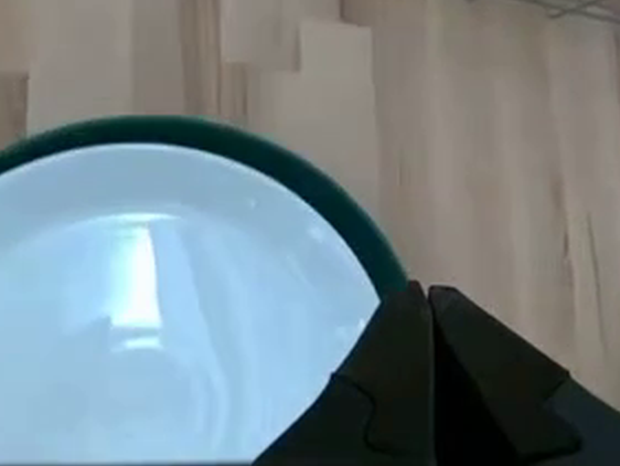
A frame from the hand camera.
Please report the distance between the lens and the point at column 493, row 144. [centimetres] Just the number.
42.8
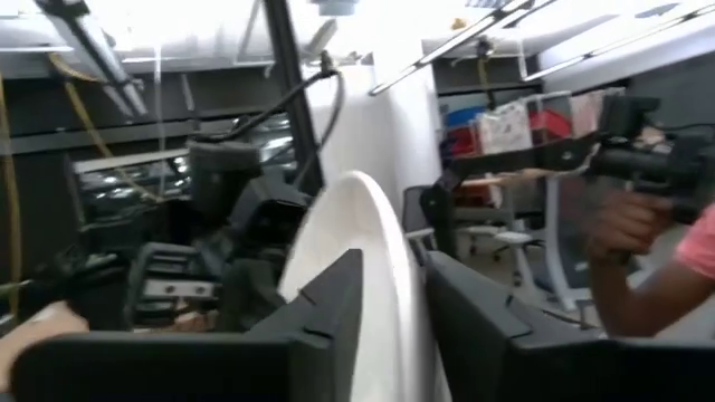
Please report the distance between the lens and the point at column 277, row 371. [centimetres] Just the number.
3.5
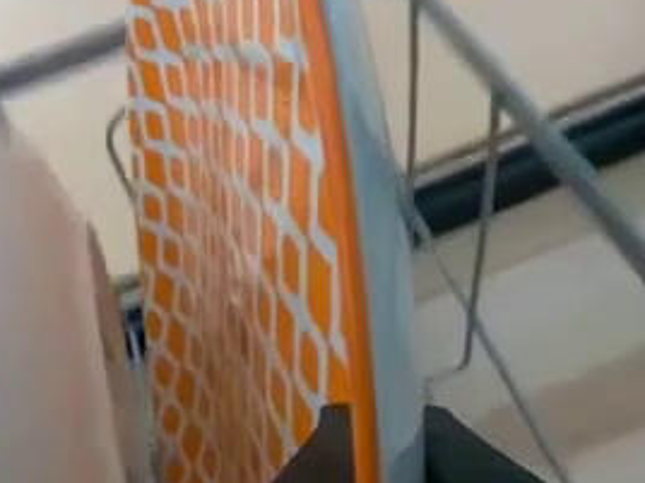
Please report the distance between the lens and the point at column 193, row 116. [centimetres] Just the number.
16.9
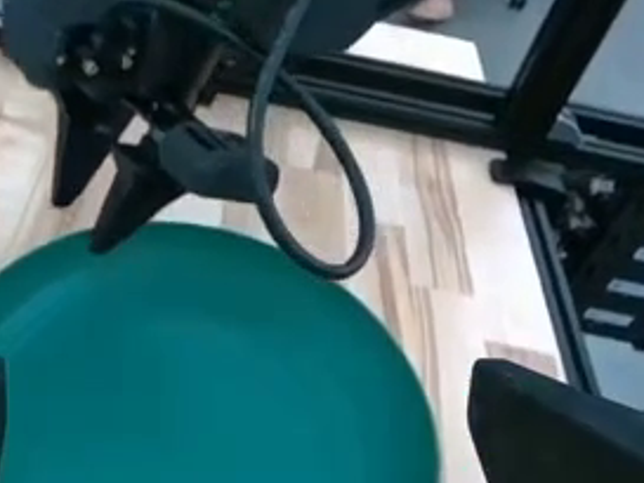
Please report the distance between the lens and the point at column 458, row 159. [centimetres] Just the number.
65.9
